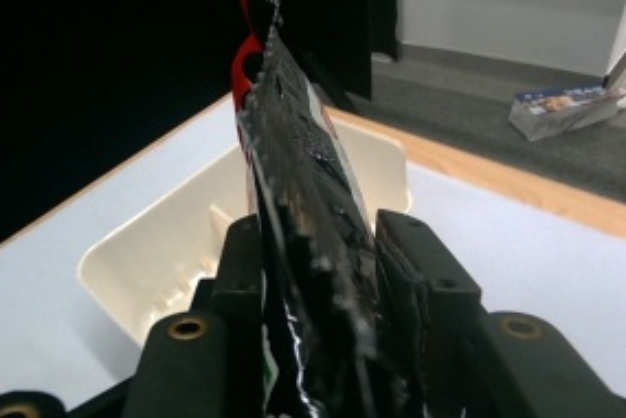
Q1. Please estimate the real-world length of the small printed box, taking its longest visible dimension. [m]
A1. around 0.31 m

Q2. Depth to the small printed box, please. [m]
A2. It's 1.39 m away.

